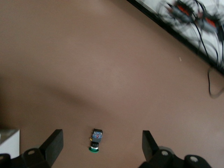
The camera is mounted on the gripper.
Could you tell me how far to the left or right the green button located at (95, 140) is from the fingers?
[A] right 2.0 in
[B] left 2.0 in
B
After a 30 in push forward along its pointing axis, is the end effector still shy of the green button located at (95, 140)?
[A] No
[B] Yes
A
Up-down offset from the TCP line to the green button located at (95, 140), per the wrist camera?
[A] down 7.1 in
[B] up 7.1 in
A
